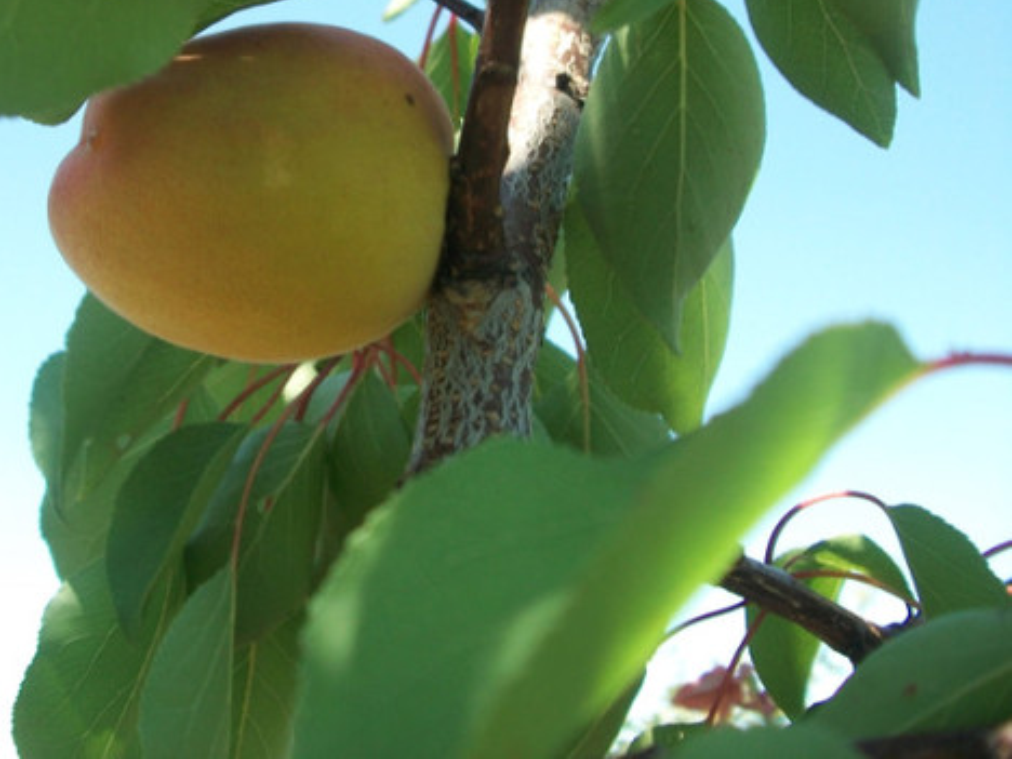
**Question:** So how far away from us is the yellow-orange fruit in this picture? Give it in millimeters.
**Answer:** 280

**Question:** So how far away from us is the tree branch near x=803, y=608 in this picture? Give it in millimeters.
**Answer:** 302

**Question:** So how far away from us is point x=703, y=180 in this picture? Give it in millimeters.
**Answer:** 308

**Question:** So how far away from us is point x=649, y=107 in this picture? Give it in millimeters.
**Answer:** 313

**Question:** So how far away from us is point x=267, y=176 in this picture? Give it in millimeters.
**Answer:** 280

**Question:** So how far away from us is point x=963, y=567 in this picture? Give it in millimeters.
**Answer:** 309

**Question:** Between the tree branch near x=803, y=608 and point x=649, y=107, what's the distance? Give it in millimeters.
**Answer:** 77

